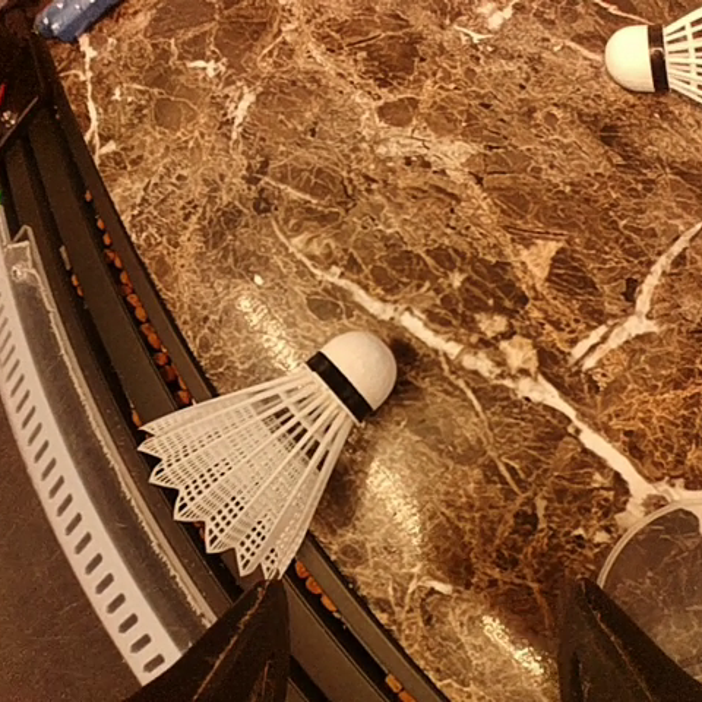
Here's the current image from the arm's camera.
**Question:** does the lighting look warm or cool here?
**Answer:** warm, yellowish-brown

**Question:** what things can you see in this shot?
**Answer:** two shuttlecocks, a brown marbled surface, a clear round rim, a curved slotted strip, dark gripper fingers

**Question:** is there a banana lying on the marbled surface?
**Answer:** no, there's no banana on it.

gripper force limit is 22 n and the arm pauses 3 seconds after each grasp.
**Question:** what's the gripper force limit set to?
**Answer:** the gripper force limit is 22 n.

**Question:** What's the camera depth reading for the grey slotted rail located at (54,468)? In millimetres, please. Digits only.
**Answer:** 199

